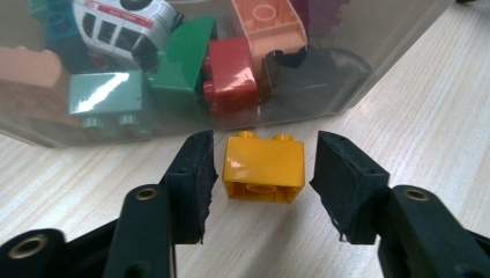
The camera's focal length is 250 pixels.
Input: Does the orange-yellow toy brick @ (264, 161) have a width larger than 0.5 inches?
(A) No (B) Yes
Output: B
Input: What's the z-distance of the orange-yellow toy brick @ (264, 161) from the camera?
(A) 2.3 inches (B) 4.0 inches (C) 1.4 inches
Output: B
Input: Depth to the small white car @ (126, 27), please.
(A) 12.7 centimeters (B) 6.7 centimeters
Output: B
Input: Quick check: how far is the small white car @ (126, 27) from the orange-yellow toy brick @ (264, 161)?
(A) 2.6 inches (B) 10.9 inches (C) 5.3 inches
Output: A
